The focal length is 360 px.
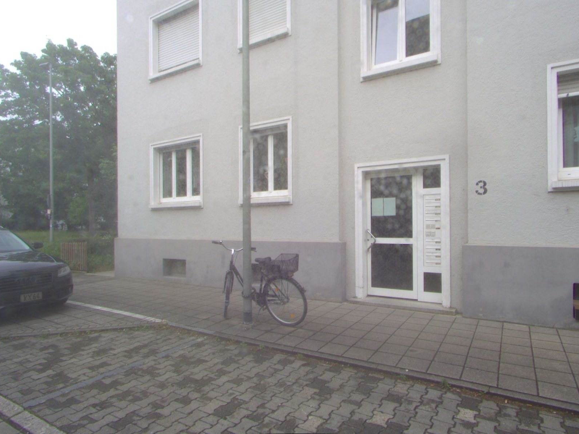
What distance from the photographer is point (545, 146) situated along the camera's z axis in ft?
15.3

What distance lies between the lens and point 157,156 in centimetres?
913

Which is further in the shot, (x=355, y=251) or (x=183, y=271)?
(x=183, y=271)

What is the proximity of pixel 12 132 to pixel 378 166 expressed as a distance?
2508 centimetres

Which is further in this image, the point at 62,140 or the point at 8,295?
the point at 62,140

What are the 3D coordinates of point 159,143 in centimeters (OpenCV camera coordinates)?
(-320, -176, 892)

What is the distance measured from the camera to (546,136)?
4640mm

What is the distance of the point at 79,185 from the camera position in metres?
35.7

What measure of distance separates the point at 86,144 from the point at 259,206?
2377 centimetres

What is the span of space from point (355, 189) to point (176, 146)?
4.86m

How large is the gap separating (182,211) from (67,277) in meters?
2.94

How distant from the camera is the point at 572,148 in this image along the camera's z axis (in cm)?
482

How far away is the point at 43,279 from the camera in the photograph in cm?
582

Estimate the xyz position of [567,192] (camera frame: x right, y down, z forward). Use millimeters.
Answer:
(3594, -306, 4520)

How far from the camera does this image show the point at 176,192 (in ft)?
29.2

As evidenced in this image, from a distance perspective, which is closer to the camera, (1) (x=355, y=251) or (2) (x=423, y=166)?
(2) (x=423, y=166)

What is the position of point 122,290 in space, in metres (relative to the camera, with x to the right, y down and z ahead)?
(-3.54, 1.50, 7.59)

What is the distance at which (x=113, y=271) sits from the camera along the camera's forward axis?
35.3ft

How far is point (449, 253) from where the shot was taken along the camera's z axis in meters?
5.36

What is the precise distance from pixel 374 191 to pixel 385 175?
0.34 m

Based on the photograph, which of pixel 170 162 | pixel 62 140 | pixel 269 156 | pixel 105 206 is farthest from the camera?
pixel 105 206

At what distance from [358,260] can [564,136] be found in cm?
340

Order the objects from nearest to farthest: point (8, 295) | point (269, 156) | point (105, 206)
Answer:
point (8, 295) → point (269, 156) → point (105, 206)
